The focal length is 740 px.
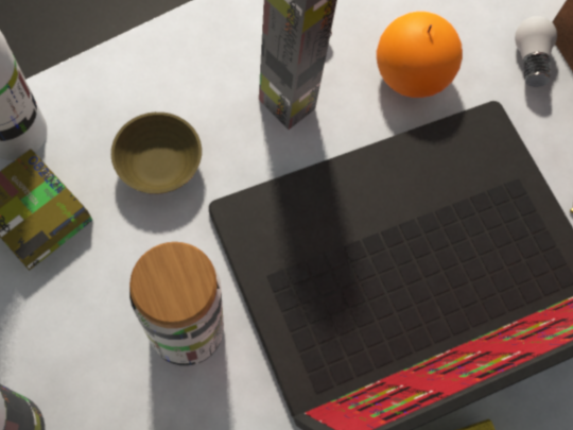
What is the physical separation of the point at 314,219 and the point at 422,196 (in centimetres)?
10.6

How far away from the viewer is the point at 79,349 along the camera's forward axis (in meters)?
0.645

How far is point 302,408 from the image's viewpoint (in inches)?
24.69

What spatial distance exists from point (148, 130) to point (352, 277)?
23.9 cm

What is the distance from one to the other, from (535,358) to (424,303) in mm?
200

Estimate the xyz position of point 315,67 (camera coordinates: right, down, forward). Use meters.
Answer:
(0.026, -0.131, 0.658)

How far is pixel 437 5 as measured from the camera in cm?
80.0

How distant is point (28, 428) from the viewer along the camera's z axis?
1.852 feet

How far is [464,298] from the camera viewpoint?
66.9cm

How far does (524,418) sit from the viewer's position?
64.7 centimetres

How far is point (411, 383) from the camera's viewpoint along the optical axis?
553 millimetres

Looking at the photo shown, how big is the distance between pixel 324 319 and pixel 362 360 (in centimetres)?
4.8

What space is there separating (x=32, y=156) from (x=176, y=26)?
206 mm

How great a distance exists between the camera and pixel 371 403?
1.755 feet

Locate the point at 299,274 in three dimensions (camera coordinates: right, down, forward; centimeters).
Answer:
(1.2, 5.3, 66.8)

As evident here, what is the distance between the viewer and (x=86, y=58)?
74.9 cm

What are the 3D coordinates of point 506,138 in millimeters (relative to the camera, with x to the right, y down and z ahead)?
(218, -76, 732)

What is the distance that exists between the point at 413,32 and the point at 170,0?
1056 millimetres
